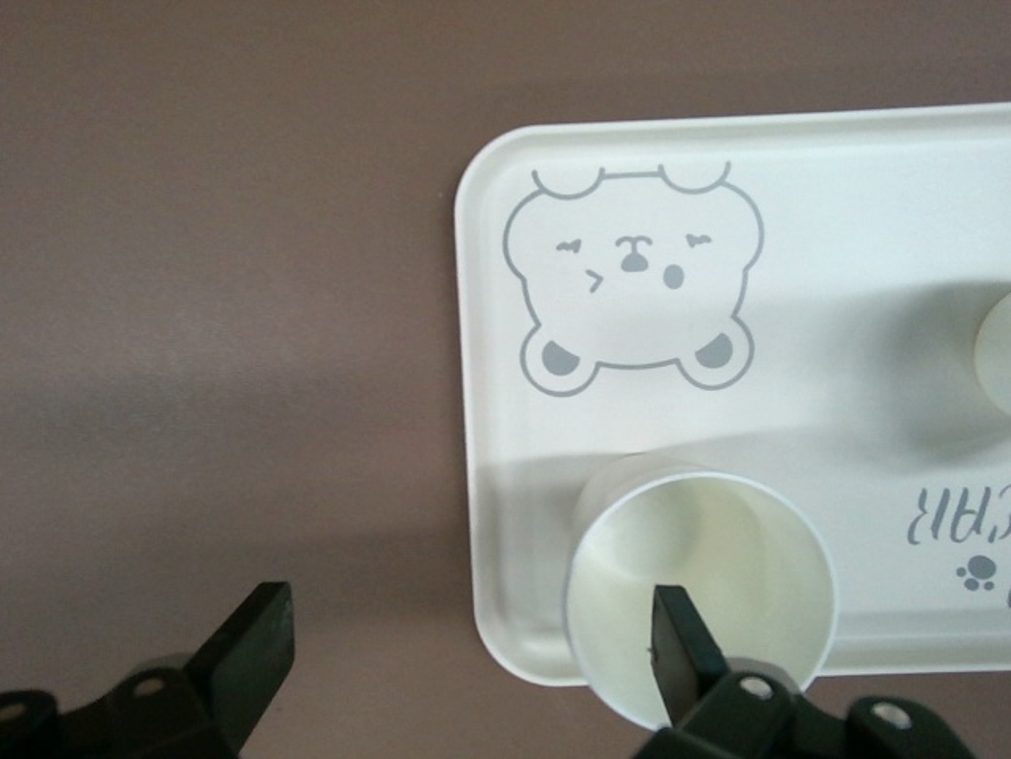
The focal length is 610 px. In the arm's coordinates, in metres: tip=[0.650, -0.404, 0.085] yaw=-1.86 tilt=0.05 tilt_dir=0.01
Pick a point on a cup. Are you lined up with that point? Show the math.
Cup: pixel (657, 521)
Going straight down, the gripper lands at: (488, 530)
Error right in the picture: about 0.069 m
Error up in the picture: about 0.002 m
Picture right, in the arm's axes = (cos(yaw), sin(yaw)) = (cos(-1.86), sin(-1.86)) = (-0.285, -0.958)
Picture up, in the arm's axes = (-sin(yaw), cos(yaw)) = (0.958, -0.285)
Move = error right * picture right + error up * picture up = 0.069 * (-0.285, -0.958) + 0.002 * (0.958, -0.285) = (-0.018, -0.067) m
Target = tip + move = (0.650, -0.404) + (-0.018, -0.067) = (0.632, -0.471) m
Distance to move = sqrt((-0.018)^2 + (-0.067)^2) = 0.069 m
Lined up (within 0.02 m)? 0.069 >= 0.02, so no
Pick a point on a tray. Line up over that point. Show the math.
Tray: pixel (749, 296)
Going straight down, the gripper lands at: (488, 530)
Error right in the picture: about 0.107 m
Error up in the picture: about 0.092 m
Picture right, in the arm's axes = (cos(yaw), sin(yaw)) = (cos(-1.86), sin(-1.86)) = (-0.285, -0.958)
Picture up, in the arm's axes = (-sin(yaw), cos(yaw)) = (0.958, -0.285)
Move = error right * picture right + error up * picture up = 0.107 * (-0.285, -0.958) + 0.092 * (0.958, -0.285) = (0.058, -0.129) m
Target = tip + move = (0.650, -0.404) + (0.058, -0.129) = (0.708, -0.533) m
Distance to move = sqrt(0.058^2 + (-0.129)^2) = 0.141 m
Already lined up (within 0.02 m)? 0.141 >= 0.02, so no
